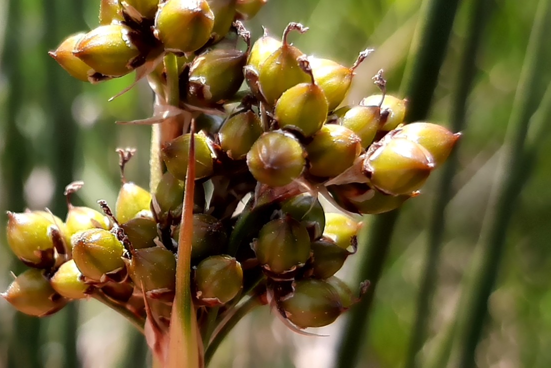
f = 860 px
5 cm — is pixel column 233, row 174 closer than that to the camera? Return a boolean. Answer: False
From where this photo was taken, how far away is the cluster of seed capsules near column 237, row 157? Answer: About 6.5 cm
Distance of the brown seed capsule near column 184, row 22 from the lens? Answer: About 6.2 cm
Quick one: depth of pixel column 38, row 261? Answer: About 7.2 cm
